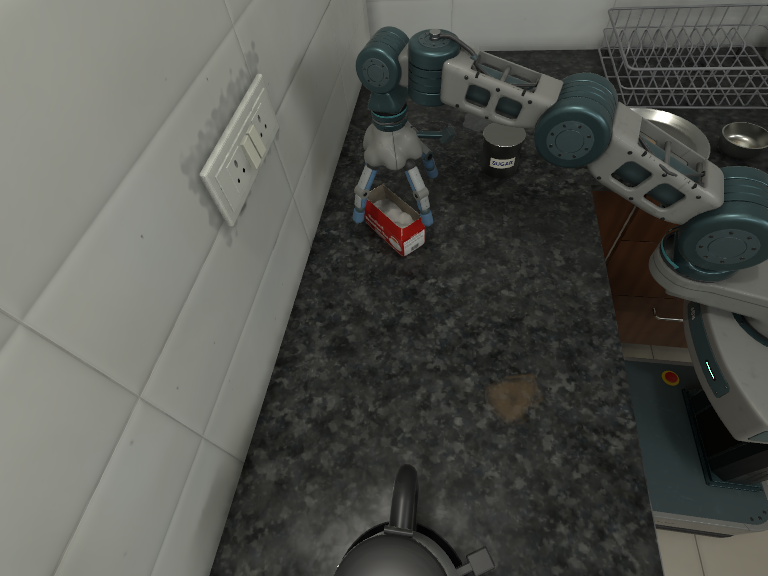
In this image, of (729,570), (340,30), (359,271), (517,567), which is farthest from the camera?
(729,570)

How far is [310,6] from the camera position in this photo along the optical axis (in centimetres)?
81.5

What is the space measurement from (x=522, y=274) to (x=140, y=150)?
26.39 inches

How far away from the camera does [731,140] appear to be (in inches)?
39.05

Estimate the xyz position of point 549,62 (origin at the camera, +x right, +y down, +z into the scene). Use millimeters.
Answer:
(494, -674, 1254)

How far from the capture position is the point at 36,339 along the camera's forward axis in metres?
0.315

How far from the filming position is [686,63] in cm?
119.0

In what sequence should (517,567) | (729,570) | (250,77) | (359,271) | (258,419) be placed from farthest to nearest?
(729,570), (359,271), (258,419), (250,77), (517,567)

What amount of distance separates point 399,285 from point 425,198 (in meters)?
0.182

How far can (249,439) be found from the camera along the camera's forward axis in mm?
682

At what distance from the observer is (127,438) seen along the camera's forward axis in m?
0.414

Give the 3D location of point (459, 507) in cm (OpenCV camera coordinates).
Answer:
(10.9, 31.8, 60.7)

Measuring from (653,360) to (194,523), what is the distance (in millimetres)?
1337

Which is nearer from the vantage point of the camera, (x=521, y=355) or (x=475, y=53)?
(x=475, y=53)

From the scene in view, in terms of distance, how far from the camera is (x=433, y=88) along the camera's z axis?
0.594m

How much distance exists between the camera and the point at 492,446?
25.63 inches

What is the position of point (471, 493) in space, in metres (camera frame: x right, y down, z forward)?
(0.128, 0.302, 0.616)

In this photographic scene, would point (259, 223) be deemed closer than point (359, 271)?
Yes

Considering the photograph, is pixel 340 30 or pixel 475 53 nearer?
pixel 475 53

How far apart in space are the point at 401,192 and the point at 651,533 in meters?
0.770

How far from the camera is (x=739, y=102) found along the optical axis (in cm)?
107.2

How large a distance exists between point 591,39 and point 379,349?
3.829 feet

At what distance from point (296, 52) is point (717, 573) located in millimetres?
1725
